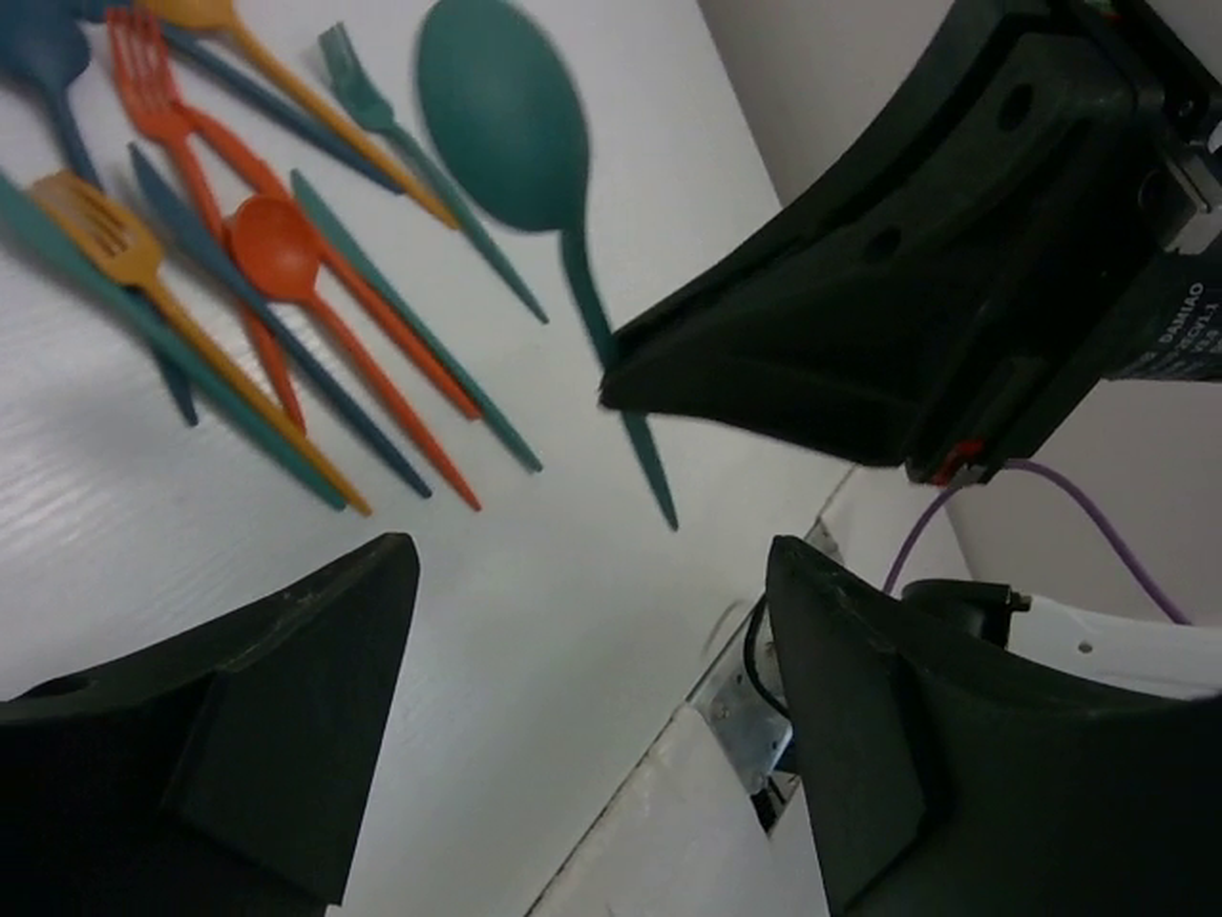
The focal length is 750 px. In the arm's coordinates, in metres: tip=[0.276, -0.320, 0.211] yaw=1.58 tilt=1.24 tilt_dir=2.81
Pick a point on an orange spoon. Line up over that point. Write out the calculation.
Orange spoon: pixel (273, 239)
Spot straight below the gripper: (244, 593)
Offset right in the picture: about -0.008 m (measured in the arm's xy plane; from this camera angle, the point appears right of the landing spot)
Offset up in the picture: about 0.148 m
Picture right, in the arm's axes = (cos(yaw), sin(yaw)) = (cos(1.58), sin(1.58)) = (-0.009, 1.000)
Picture up, in the arm's axes = (-sin(yaw), cos(yaw)) = (-1.000, -0.009)
Move = offset right * picture right + offset up * picture up = -0.008 * (-0.009, 1.000) + 0.148 * (-1.000, -0.009) = (-0.148, -0.009) m
Target = tip + move = (0.276, -0.320) + (-0.148, -0.009) = (0.128, -0.329) m
Length of the move = sqrt((-0.148)^2 + (-0.009)^2) = 0.148 m
Lined up before moving (within 0.02 m)? 0.148 >= 0.02, so no
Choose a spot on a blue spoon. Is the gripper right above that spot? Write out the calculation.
Blue spoon: pixel (193, 237)
Spot straight below the gripper: (244, 593)
Offset right in the picture: about -0.038 m
Offset up in the picture: about 0.138 m
Picture right, in the arm's axes = (cos(yaw), sin(yaw)) = (cos(1.58), sin(1.58)) = (-0.009, 1.000)
Picture up, in the arm's axes = (-sin(yaw), cos(yaw)) = (-1.000, -0.009)
Move = offset right * picture right + offset up * picture up = -0.038 * (-0.009, 1.000) + 0.138 * (-1.000, -0.009) = (-0.138, -0.039) m
Target = tip + move = (0.276, -0.320) + (-0.138, -0.039) = (0.138, -0.359) m
Length of the move = sqrt((-0.138)^2 + (-0.039)^2) = 0.143 m
Lined up (within 0.02 m)? 0.143 >= 0.02, so no
